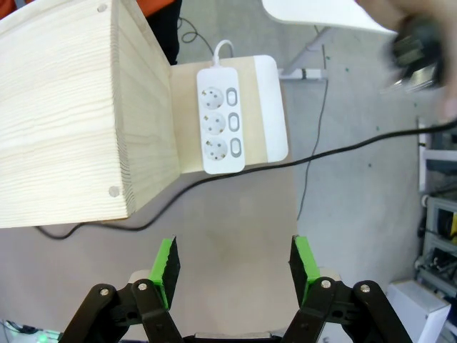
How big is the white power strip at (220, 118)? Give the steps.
Real span ≈ 17.7 cm
Edge pixels: (217, 66), (224, 173)
Span in pixels = √((224 − 217)² + (173 − 66)²) = 107 px
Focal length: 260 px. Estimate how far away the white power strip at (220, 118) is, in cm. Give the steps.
Distance = focal length × real span / span in pixels = 260 × 17.7 / 107 = 43.0 cm
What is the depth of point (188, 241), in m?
0.522
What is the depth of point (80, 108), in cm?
15.8
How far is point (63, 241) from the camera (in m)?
0.506
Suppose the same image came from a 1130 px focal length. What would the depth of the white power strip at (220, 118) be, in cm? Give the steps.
Distance = focal length × real span / span in pixels = 1130 × 17.7 / 107 = 186.9 cm
